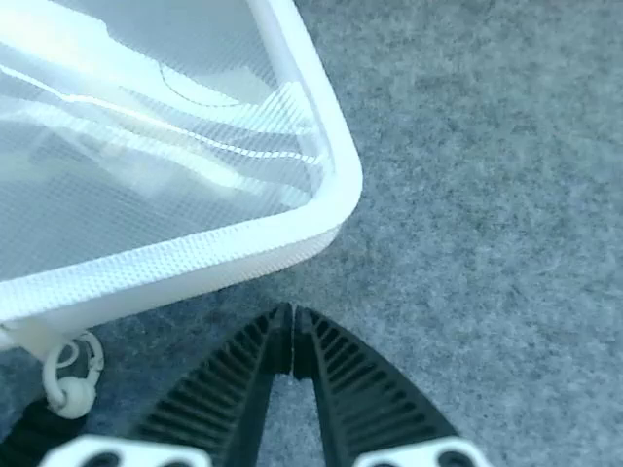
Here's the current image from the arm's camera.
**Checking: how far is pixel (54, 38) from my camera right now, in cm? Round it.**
I'd say 16cm.

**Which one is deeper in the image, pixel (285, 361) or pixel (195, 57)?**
My answer is pixel (195, 57).

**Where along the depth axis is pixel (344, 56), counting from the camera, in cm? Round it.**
The camera is 18cm from pixel (344, 56).

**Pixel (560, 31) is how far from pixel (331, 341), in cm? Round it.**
17cm or so.

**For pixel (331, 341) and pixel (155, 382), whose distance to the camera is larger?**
Pixel (155, 382) is further away.

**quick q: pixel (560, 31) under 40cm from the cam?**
yes

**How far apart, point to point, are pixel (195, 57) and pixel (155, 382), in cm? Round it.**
12cm

